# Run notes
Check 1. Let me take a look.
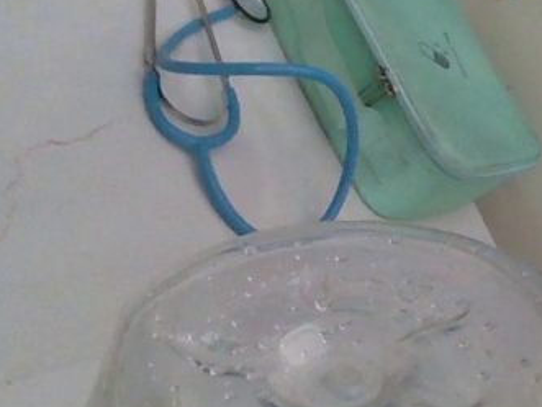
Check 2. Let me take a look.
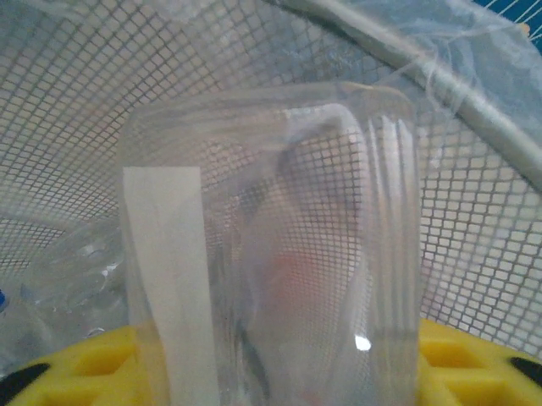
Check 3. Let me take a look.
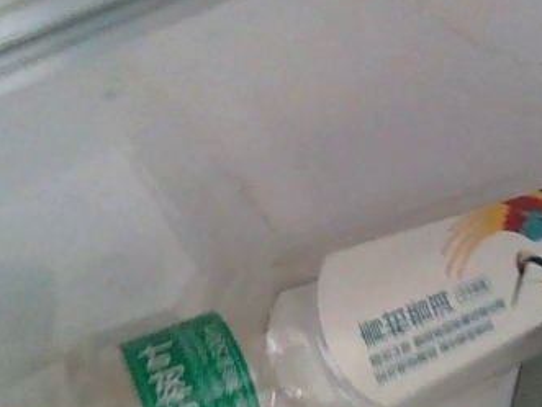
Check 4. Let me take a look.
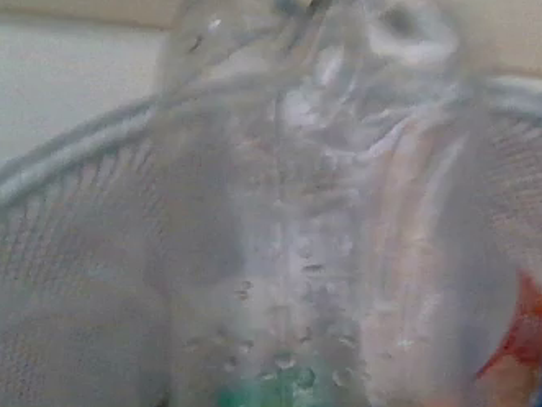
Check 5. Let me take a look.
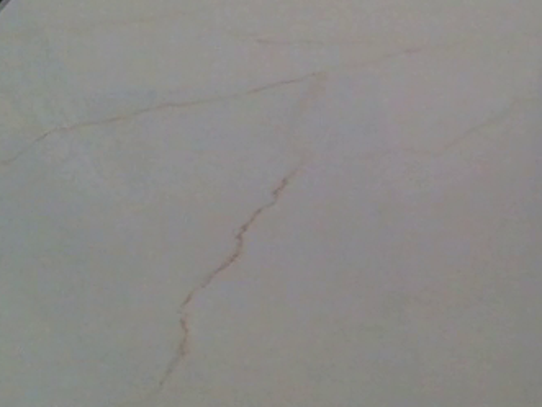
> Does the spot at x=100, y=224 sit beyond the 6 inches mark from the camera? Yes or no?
Yes
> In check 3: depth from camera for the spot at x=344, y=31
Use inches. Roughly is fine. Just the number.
10
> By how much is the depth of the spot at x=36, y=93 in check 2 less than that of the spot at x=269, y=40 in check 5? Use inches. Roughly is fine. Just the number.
3
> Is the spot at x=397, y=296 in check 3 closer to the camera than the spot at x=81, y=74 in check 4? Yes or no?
Yes
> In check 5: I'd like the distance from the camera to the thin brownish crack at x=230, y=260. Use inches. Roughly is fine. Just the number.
9
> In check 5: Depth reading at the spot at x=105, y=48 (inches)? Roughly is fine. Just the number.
14
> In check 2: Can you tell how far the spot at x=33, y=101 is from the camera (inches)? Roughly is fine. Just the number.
10
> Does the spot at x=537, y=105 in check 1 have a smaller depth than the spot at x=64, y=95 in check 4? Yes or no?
No
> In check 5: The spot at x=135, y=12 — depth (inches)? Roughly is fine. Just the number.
15
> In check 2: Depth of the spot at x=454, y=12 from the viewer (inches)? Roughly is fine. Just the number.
9
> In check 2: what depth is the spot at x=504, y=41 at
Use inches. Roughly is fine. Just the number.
10
